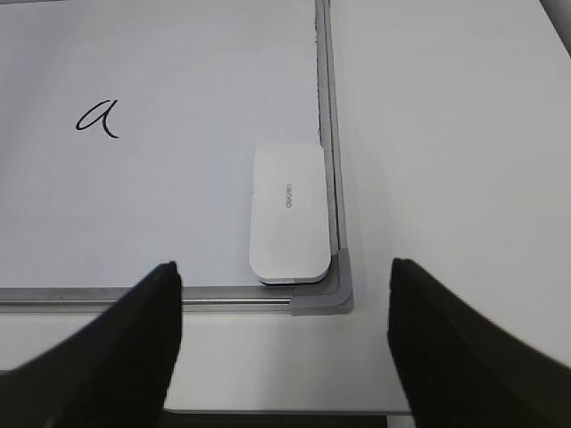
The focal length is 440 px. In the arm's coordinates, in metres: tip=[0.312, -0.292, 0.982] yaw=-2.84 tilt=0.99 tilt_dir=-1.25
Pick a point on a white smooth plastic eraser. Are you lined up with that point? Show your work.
White smooth plastic eraser: at (290, 250)
Going straight down, the gripper lands at: (290, 400)
Offset right in the picture: about 0.002 m
Offset up in the picture: about 0.098 m
Picture right, in the arm's axes = (cos(yaw), sin(yaw)) = (cos(-2.84), sin(-2.84)) = (-0.955, -0.297)
Picture up, in the arm's axes = (-sin(yaw), cos(yaw)) = (0.297, -0.955)
Move = offset right * picture right + offset up * picture up = 0.002 * (-0.955, -0.297) + 0.098 * (0.297, -0.955) = (0.027, -0.094) m
Goal = tip + move = (0.312, -0.292) + (0.027, -0.094) = (0.339, -0.386) m
Length of the move = sqrt(0.027^2 + (-0.094)^2) = 0.098 m
Lined up (within 0.02 m)? 0.098 >= 0.02, so no
